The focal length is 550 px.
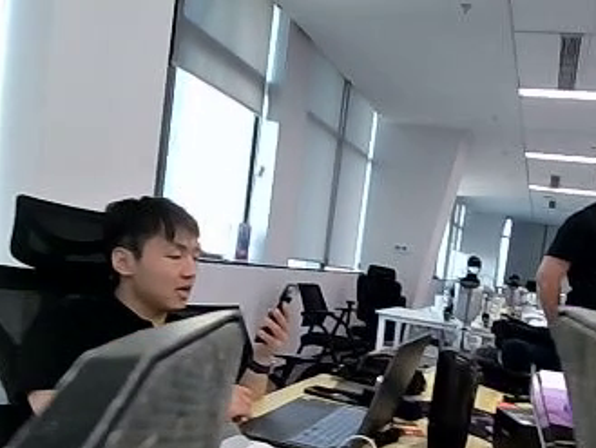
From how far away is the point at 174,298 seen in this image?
1268 mm

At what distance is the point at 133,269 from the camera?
1242mm

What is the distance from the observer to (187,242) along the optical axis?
1.274 meters

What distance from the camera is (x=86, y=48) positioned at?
1.718 m

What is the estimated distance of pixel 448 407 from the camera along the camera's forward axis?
41.71 inches

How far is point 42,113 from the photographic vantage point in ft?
5.307

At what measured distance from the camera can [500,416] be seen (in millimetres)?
1089

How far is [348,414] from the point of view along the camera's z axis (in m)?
1.216

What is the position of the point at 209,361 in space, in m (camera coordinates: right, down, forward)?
(-0.014, 0.022, 0.089)

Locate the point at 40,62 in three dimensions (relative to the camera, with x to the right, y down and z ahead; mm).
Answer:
(-645, -404, 1623)

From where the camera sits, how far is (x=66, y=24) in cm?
166.0

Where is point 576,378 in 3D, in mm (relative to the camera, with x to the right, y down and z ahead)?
(45, 25, 81)
